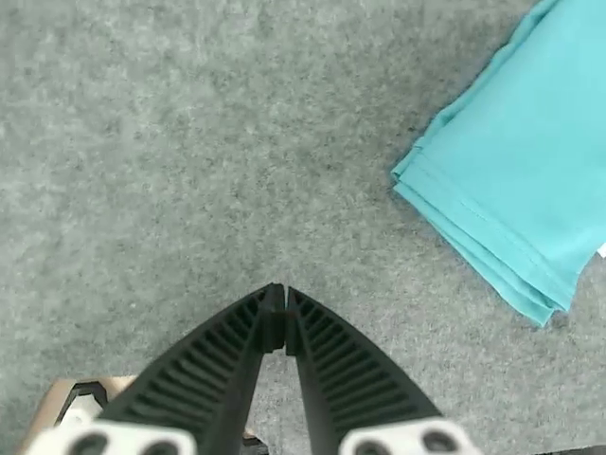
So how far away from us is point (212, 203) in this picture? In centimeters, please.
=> Approx. 24.6 centimeters
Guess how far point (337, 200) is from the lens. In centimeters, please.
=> Approx. 25.7 centimeters
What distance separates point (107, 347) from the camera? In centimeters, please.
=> Approx. 24.9 centimeters
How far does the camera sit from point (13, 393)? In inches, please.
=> Approx. 9.7 inches
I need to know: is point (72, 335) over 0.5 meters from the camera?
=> No
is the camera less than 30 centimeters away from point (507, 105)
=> Yes
